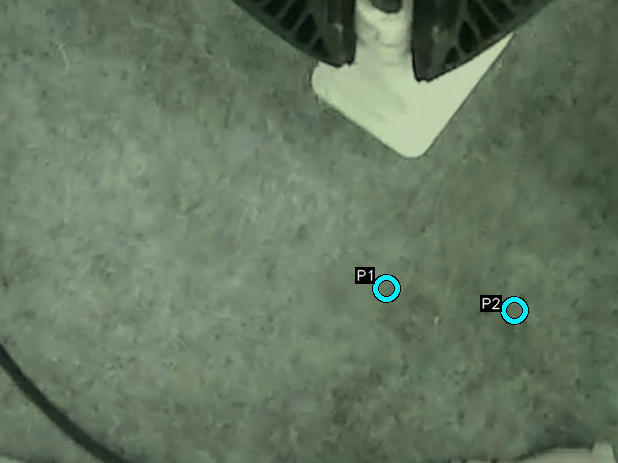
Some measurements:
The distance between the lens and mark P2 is 18.5 cm.
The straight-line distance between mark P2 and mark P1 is 3.1 cm.
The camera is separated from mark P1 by 18.7 cm.
